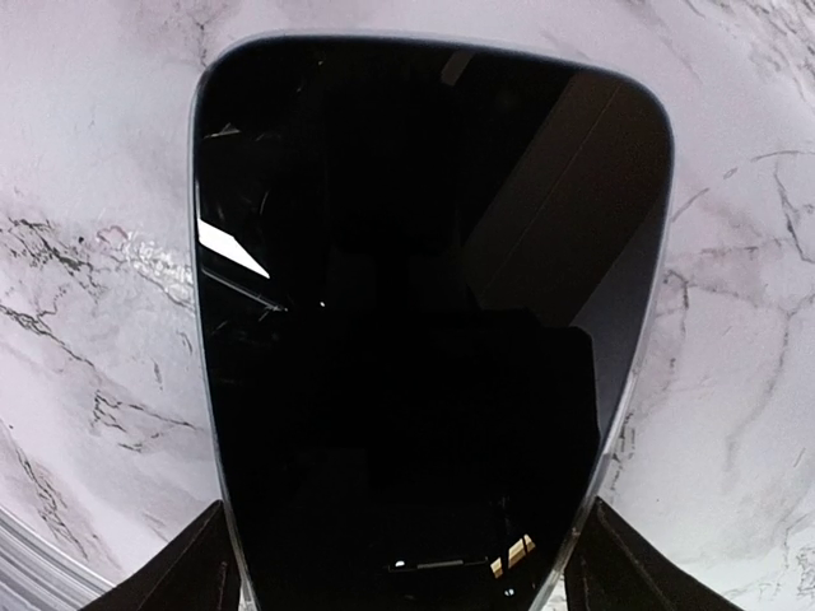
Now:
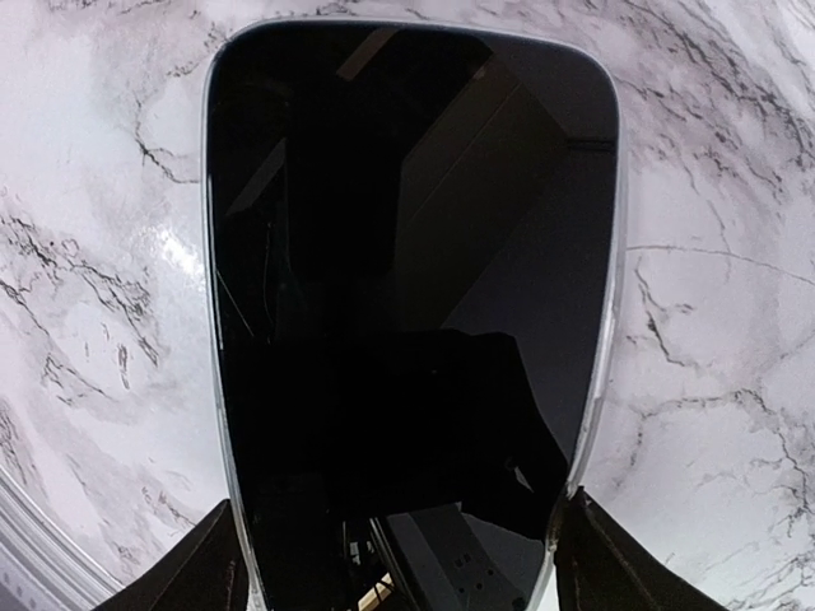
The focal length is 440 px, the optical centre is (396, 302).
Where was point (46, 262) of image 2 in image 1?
[75, 268]
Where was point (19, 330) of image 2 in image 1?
[47, 369]
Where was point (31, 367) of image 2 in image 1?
[72, 414]
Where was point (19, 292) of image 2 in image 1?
[39, 318]
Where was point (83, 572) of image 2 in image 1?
out of view
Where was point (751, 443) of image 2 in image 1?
out of view
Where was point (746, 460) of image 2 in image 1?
out of view
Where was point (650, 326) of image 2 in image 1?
[788, 228]
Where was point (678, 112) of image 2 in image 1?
[781, 28]
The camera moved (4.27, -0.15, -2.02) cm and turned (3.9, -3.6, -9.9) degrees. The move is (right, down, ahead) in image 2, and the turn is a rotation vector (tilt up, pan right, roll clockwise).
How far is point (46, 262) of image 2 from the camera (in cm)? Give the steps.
In image 1: (75, 268)
Lens distortion: too large to triangulate
Estimated depth ≈ 10.3 cm
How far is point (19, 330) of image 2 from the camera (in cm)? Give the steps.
In image 1: (47, 369)
Lens distortion: too large to triangulate
Estimated depth ≈ 10.9 cm
